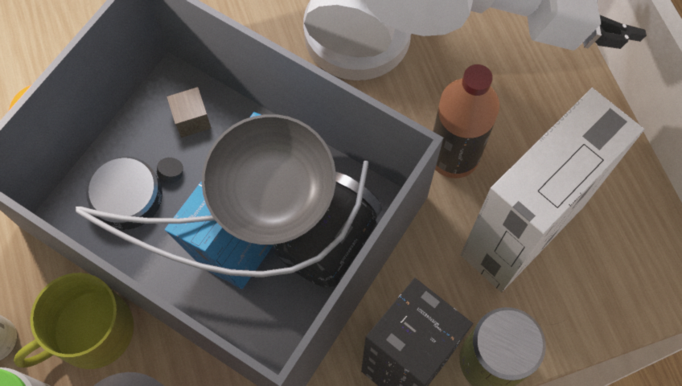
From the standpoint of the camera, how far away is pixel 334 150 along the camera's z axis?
1.013 meters

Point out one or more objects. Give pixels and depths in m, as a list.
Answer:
- box [412, 338]: 0.731 m
- bowl [269, 179]: 0.873 m

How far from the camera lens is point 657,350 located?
46.67 inches

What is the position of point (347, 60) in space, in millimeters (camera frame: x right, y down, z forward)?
(8, -168, 1024)

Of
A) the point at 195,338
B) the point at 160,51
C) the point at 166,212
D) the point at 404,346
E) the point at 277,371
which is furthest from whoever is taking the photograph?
the point at 160,51

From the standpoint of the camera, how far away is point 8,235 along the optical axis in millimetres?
977

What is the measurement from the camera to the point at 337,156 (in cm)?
101.1

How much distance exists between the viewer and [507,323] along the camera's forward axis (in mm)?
824

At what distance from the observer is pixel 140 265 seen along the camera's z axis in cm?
95.9

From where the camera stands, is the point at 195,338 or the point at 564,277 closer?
the point at 195,338

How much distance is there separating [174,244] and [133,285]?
0.192m

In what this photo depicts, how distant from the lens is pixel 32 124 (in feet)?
2.902

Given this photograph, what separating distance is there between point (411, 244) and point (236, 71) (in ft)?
0.983

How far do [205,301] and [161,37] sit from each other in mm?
344

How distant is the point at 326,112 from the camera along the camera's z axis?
93.5 cm

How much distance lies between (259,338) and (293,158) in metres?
0.215

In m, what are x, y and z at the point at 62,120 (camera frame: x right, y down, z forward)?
(-0.321, -0.084, 0.932)

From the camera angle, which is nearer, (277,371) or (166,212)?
(277,371)
